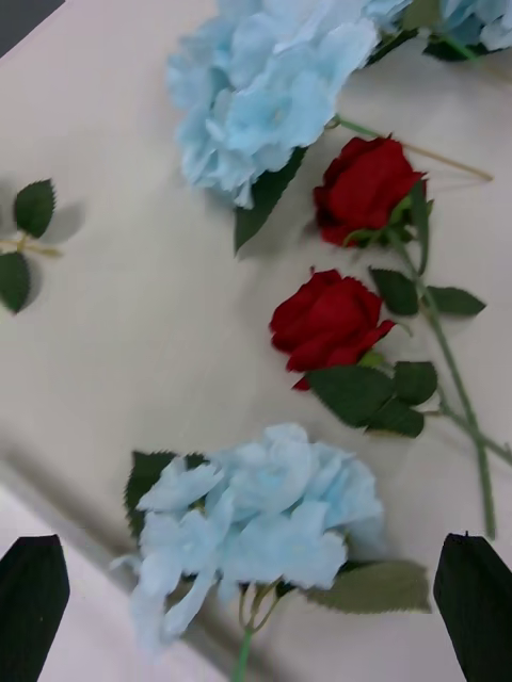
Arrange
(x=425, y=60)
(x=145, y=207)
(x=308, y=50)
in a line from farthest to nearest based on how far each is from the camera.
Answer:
(x=425, y=60) > (x=145, y=207) > (x=308, y=50)

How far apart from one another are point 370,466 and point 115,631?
20.3 centimetres

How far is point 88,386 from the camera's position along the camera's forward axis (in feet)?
0.988

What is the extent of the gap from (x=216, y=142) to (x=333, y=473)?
228mm

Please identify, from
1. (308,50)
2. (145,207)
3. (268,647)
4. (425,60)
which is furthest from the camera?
(425,60)

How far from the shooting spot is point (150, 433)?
0.981 feet

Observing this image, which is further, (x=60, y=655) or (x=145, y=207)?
(x=145, y=207)

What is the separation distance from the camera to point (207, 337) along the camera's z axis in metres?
0.318

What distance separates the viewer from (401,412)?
0.928ft

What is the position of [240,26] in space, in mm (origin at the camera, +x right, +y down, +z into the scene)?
(-7, -178, 233)

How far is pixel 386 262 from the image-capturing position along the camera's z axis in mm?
347

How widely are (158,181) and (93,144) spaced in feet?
0.206

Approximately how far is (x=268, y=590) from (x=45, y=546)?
0.716 ft

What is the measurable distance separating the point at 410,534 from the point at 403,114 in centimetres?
35.9

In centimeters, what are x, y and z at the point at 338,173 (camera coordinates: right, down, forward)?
(6.5, -12.9, 31.8)

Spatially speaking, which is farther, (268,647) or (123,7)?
(123,7)

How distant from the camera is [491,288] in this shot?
0.352 metres

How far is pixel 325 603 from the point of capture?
0.940 ft

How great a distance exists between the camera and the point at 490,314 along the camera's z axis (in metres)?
0.347

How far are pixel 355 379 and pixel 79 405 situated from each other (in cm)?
19.4

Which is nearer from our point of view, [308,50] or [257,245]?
[308,50]

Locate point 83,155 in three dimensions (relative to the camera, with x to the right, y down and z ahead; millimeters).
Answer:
(-139, -152, 339)

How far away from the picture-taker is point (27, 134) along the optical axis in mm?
337
